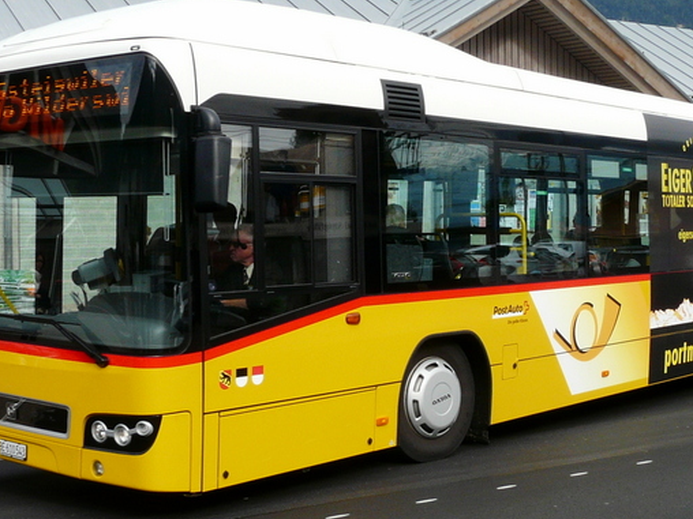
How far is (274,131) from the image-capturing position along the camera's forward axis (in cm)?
665

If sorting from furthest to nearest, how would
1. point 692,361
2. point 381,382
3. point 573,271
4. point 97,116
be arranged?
point 692,361, point 573,271, point 381,382, point 97,116

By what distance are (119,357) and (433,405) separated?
274 cm

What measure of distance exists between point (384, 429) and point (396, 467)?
566 millimetres

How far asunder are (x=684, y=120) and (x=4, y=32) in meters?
9.20

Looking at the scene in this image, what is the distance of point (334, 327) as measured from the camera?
702cm

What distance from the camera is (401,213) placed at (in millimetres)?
7531

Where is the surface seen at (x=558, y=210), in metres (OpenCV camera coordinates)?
(1.78, -0.41, 8.98)

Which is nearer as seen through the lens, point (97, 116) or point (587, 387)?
point (97, 116)

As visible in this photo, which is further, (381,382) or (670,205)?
(670,205)

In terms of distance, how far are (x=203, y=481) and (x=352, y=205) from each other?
6.80 ft

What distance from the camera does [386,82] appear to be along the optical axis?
7.52m

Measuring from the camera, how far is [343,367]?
7089mm

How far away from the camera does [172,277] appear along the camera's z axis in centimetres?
604

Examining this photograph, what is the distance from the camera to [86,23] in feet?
21.9

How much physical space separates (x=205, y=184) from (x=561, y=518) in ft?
9.68

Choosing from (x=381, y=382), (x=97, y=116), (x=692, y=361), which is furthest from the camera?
(x=692, y=361)

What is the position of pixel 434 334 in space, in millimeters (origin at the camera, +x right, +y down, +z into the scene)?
(639, 543, 7792)

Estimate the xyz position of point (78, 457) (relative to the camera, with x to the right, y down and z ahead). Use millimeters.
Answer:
(-1539, 1138, 6298)

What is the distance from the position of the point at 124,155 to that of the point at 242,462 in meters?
1.93

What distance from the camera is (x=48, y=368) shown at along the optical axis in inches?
251

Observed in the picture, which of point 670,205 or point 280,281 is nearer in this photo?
point 280,281

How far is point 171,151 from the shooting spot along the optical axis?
6007 mm
